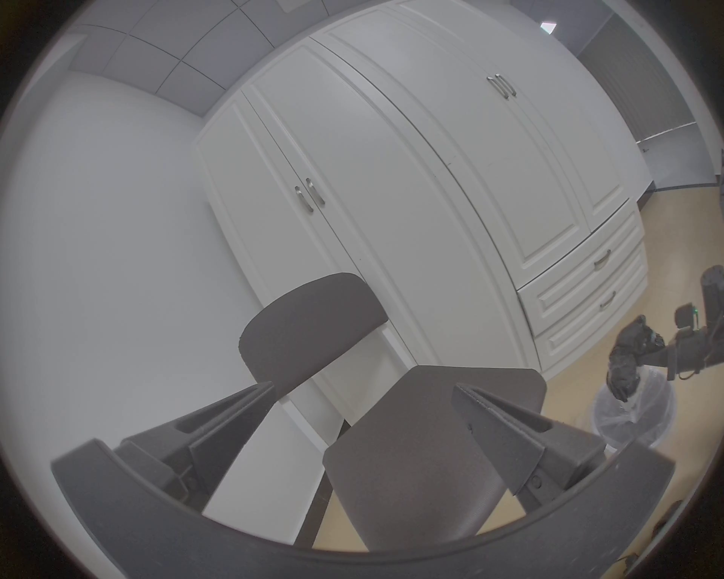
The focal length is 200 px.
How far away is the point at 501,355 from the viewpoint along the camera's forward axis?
566 mm

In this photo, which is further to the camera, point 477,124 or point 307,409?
point 307,409

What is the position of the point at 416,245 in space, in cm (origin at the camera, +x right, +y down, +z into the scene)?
(16.1, -13.2, 56.0)

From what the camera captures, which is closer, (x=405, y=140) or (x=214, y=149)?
(x=405, y=140)

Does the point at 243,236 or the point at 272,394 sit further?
the point at 243,236

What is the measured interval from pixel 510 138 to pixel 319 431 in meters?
1.42

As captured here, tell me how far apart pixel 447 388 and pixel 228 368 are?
0.77 m

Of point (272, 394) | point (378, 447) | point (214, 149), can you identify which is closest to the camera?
point (272, 394)

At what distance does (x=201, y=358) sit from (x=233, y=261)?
58.7cm

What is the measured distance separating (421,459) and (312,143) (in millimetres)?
867

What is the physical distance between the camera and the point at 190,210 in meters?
0.83

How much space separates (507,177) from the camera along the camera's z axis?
46.0cm

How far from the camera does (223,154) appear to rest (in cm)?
62.1

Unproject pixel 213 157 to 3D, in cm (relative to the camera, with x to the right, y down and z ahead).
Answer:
(-65.6, -58.9, 63.2)

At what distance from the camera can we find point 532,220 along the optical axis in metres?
0.47

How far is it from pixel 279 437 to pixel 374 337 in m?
0.59

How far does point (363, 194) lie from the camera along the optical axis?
559mm

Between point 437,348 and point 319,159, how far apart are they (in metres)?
0.73

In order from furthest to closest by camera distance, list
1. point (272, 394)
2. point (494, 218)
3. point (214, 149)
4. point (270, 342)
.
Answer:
point (214, 149) → point (494, 218) → point (270, 342) → point (272, 394)

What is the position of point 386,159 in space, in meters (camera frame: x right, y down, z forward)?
(0.075, -0.398, 0.523)

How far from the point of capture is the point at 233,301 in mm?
851

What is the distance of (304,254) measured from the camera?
633 mm

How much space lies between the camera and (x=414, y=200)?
0.53 metres
